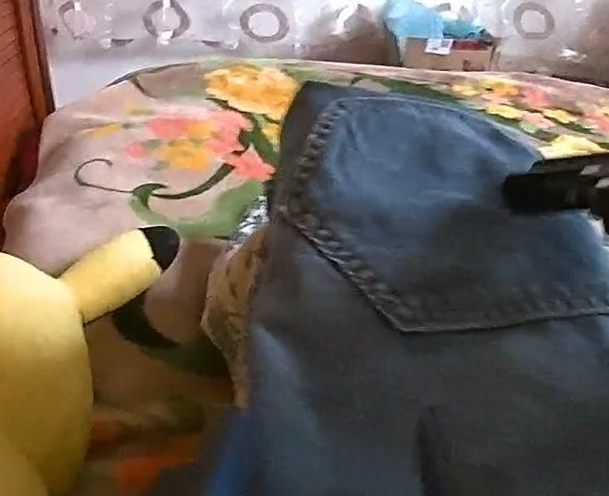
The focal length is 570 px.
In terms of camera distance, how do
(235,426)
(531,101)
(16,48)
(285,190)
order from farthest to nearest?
(531,101), (16,48), (285,190), (235,426)

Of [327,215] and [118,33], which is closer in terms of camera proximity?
[327,215]

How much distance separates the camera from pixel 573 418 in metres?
0.156

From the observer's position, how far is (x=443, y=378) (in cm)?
16.8

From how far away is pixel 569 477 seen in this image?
0.467 feet

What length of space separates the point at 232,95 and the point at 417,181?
0.855 m

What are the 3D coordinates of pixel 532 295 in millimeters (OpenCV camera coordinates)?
(81, 16, 192)

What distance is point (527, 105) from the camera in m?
1.108

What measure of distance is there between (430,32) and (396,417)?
5.652ft

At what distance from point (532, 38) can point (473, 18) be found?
0.745 feet

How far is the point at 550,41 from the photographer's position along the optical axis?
1780mm

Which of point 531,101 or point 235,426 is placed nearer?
point 235,426

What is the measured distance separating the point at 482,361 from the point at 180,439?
1.058 feet

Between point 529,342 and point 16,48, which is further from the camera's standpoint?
point 16,48

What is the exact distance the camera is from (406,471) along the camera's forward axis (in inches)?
5.65

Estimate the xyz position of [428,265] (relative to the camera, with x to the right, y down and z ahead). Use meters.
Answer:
(0.044, 0.006, 0.199)

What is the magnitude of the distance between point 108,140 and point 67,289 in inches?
16.13

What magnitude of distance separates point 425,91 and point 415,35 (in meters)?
0.664

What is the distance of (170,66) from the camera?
1.111m

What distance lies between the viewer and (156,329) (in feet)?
1.663

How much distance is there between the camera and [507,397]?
162 millimetres

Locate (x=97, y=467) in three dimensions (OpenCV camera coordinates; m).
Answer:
(-0.162, 0.166, 0.396)

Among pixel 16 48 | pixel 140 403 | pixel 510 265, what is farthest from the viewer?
pixel 16 48
